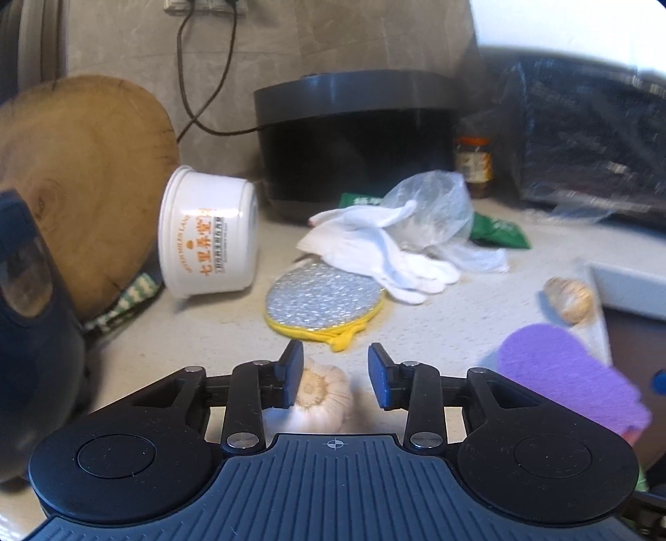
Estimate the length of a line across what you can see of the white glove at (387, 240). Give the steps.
Real size ≈ 15.8 cm
Edges: (328, 211), (459, 277)
Size in pixels = √((459 - 328)² + (277 - 211)²) = 147 px
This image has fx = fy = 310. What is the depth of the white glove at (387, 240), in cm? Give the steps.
Depth = focal length × real size / size in pixels = 310 × 15.8 / 147 = 33.3 cm
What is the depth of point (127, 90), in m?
0.284
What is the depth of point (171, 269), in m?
0.253
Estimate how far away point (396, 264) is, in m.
0.303
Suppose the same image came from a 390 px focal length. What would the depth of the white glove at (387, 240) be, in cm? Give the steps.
Depth = focal length × real size / size in pixels = 390 × 15.8 / 147 = 41.9 cm
